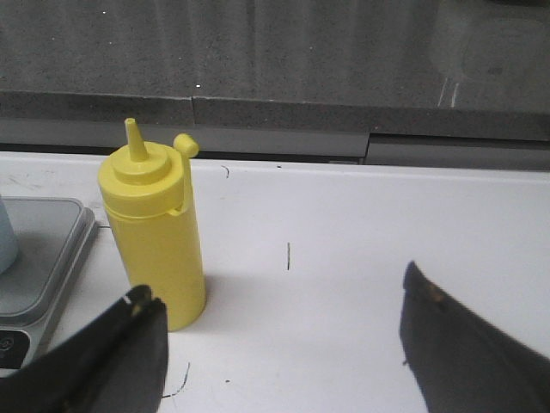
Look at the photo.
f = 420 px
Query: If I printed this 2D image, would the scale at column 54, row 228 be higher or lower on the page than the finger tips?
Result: In the 2D image, the scale at column 54, row 228 appears higher than the finger tips.
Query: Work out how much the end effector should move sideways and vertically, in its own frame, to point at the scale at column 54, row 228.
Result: Move the gripper 22.0 cm to the left and 10.6 cm down.
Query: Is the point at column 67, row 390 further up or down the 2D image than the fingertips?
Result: The point at column 67, row 390 is further down in the 2D image.
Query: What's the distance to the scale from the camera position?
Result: 42.0 cm or so.
